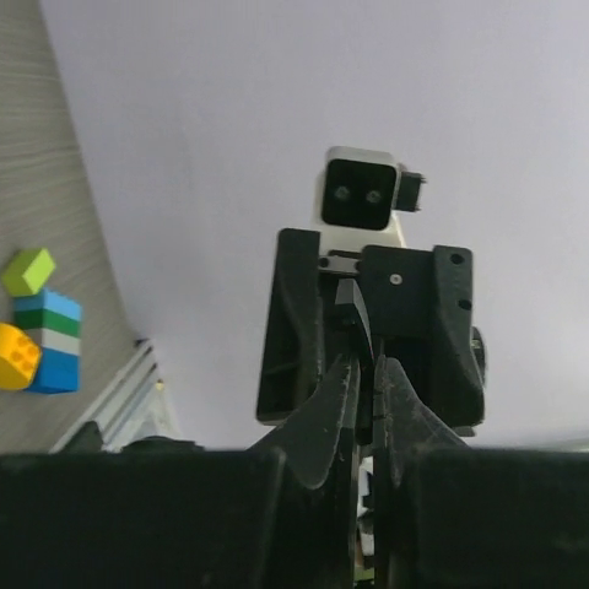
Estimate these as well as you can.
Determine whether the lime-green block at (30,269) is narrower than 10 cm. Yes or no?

Yes.

